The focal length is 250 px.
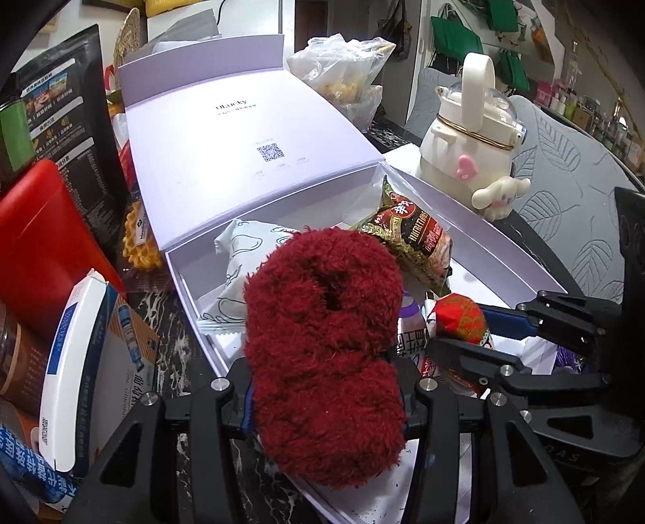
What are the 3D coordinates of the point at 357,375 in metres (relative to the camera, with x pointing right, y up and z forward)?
(0.012, -0.035, 0.078)

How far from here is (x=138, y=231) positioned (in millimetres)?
177

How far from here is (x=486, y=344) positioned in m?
0.11

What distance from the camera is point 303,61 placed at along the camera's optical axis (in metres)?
0.25

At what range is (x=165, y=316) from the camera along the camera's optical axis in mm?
173

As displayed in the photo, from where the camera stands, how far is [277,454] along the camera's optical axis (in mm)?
61

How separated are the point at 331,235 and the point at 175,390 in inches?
5.79

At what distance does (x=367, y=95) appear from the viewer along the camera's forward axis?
0.34m

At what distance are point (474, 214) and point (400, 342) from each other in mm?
140

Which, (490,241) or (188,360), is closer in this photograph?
(188,360)

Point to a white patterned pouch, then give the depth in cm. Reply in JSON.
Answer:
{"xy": [238, 266], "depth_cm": 12.7}

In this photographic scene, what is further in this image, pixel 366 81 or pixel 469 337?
pixel 366 81

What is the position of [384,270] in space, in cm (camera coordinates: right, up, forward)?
(2.5, 0.1, 9.6)

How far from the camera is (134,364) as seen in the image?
0.12 m

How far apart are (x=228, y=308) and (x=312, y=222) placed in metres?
0.12

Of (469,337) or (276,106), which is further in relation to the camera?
(276,106)

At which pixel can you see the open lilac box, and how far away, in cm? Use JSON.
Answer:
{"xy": [504, 238], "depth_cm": 16.6}

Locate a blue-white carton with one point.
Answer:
(81, 363)

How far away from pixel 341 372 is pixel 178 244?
132 mm

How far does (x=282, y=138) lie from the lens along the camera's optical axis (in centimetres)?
20.0
